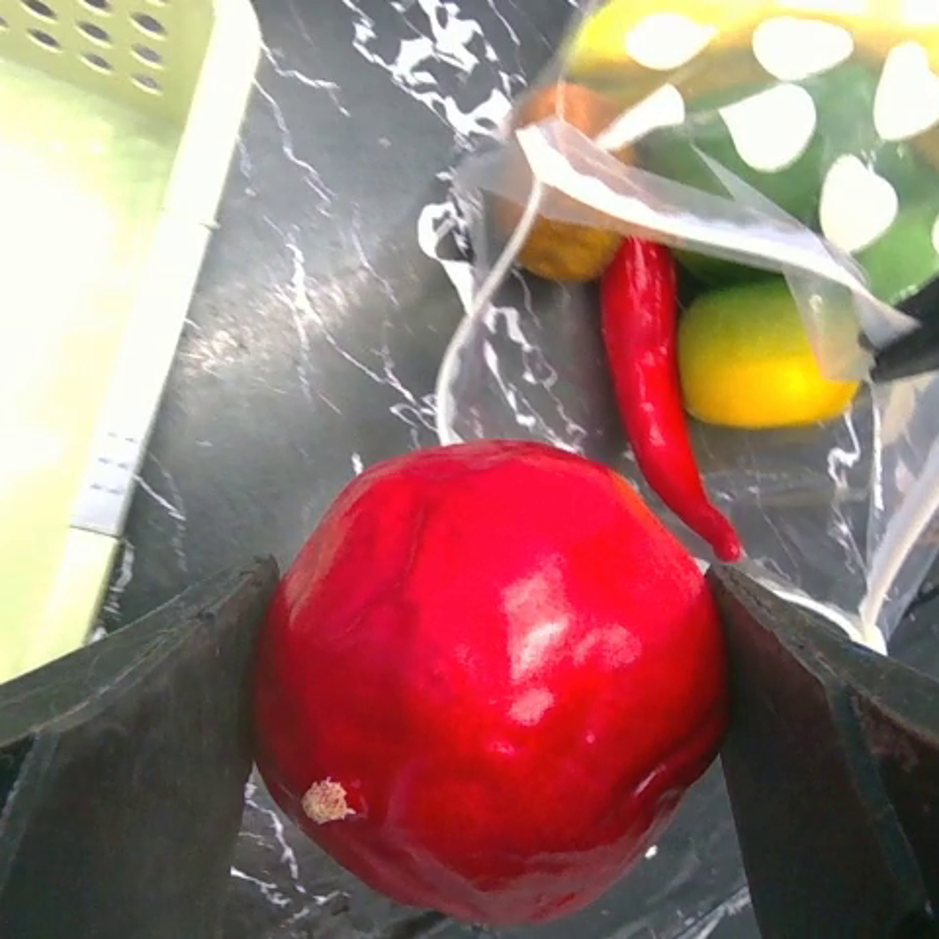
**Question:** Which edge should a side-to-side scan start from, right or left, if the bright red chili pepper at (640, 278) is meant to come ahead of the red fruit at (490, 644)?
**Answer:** right

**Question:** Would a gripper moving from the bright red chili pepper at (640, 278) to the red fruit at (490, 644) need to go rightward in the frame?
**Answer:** no

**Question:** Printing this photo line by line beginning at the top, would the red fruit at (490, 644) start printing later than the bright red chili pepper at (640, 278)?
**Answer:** yes

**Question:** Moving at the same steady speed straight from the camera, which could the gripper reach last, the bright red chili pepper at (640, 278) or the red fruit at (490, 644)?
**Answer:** the bright red chili pepper

